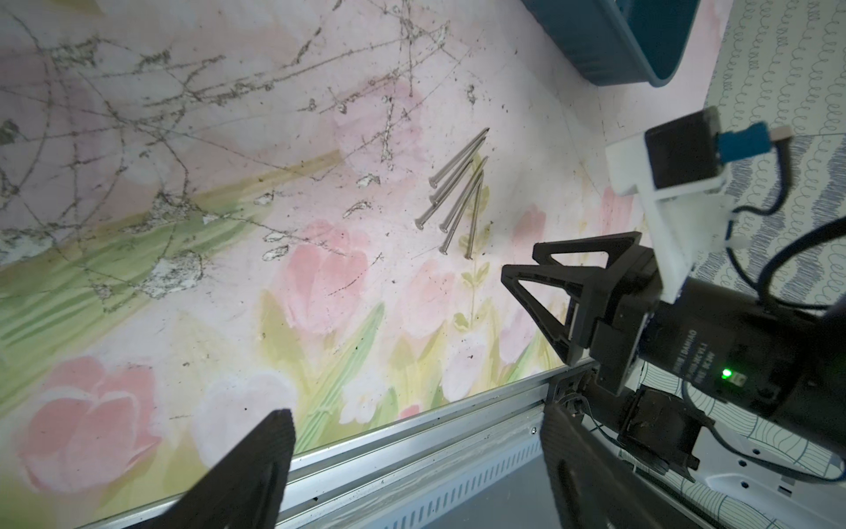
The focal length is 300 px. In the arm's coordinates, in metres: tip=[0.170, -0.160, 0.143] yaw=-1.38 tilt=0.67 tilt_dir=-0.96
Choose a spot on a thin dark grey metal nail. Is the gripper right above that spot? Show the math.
Thin dark grey metal nail: at (436, 179)
Going straight down, the gripper lands at: (305, 304)
Offset right in the image ≈ 0.106 m
Offset up in the image ≈ 0.077 m
Image right, in the arm's axes = (cos(yaw), sin(yaw)) = (cos(-1.38), sin(-1.38)) = (0.190, -0.982)
Image up, in the arm's axes = (-sin(yaw), cos(yaw)) = (0.982, 0.190)
Move = offset right × image right + offset up × image up = 0.106 × (0.190, -0.982) + 0.077 × (0.982, 0.190) = (0.096, -0.089) m
Target = tip + move = (0.170, -0.160) + (0.096, -0.089) = (0.266, -0.249) m
Distance to move = √(0.096² + (-0.089)²) = 0.131 m
Lined up (within 0.02 m)? 0.131 ≥ 0.02, so no
